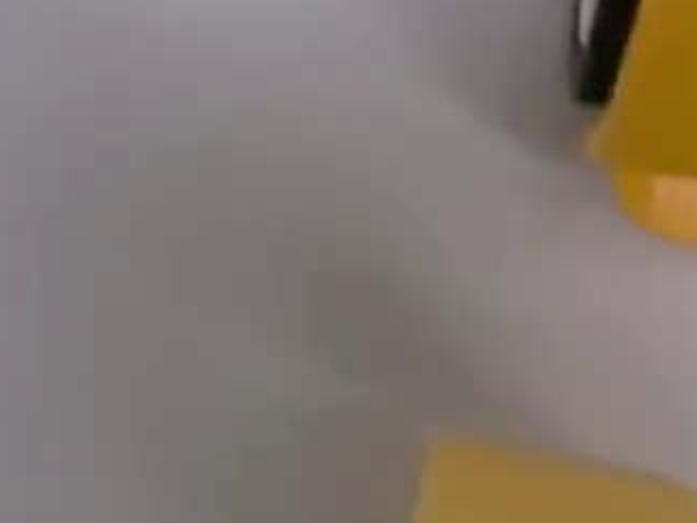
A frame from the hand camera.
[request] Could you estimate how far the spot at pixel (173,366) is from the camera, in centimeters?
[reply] ~9.9 cm
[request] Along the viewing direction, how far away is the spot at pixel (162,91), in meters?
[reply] ~0.093 m
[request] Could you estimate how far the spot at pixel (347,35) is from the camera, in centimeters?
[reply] ~9.0 cm
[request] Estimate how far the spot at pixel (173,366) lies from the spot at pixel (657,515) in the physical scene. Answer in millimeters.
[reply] ~56 mm
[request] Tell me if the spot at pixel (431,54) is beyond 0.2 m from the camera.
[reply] no
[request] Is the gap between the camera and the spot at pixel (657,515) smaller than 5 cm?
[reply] no
